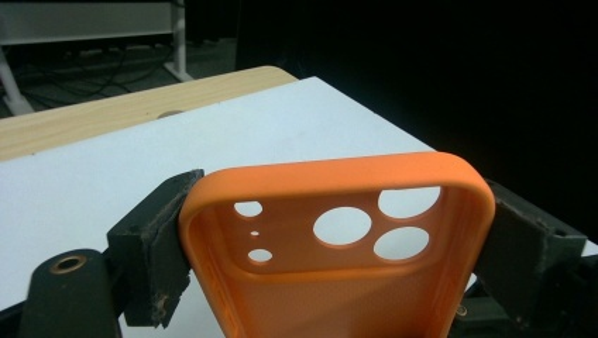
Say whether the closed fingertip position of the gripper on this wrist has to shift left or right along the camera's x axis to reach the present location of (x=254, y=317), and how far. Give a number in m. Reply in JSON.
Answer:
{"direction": "left", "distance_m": 0.025}

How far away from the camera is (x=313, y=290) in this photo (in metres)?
0.094

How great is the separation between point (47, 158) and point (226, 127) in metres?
0.172

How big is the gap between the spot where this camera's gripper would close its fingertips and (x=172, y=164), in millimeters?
230

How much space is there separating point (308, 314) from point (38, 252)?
213 millimetres

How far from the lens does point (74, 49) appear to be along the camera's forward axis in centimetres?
165.8

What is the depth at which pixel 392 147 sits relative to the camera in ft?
1.343

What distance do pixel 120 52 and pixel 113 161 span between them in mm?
1894

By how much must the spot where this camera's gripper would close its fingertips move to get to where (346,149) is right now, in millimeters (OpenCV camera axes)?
(49, -31, 268)

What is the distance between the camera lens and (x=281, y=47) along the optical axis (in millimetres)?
1521

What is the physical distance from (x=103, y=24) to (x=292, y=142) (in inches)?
58.43

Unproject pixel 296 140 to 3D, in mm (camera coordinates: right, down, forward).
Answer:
(-3, -36, 376)

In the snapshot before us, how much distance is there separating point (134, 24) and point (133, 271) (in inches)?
69.24

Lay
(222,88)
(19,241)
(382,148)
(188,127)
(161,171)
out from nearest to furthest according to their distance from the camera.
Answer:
(19,241) → (161,171) → (188,127) → (382,148) → (222,88)

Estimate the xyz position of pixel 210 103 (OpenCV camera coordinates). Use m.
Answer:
(-0.125, -0.093, 0.432)

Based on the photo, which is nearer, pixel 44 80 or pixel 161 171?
pixel 161 171

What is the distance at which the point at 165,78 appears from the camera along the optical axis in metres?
1.723

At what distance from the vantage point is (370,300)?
0.095 m

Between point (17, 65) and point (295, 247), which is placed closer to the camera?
point (295, 247)

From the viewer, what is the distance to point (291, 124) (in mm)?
398

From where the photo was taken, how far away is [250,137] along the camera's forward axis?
0.359m

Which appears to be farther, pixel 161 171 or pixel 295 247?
pixel 161 171

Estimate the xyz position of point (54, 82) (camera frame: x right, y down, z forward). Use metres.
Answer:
(-1.182, -0.420, 1.465)

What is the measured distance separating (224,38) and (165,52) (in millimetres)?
521

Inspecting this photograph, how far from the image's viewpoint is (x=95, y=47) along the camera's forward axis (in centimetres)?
172.7

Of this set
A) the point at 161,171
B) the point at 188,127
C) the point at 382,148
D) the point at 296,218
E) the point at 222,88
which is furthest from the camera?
the point at 222,88

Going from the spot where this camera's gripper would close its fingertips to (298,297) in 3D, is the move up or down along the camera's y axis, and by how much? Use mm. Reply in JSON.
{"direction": "down", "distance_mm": 33}
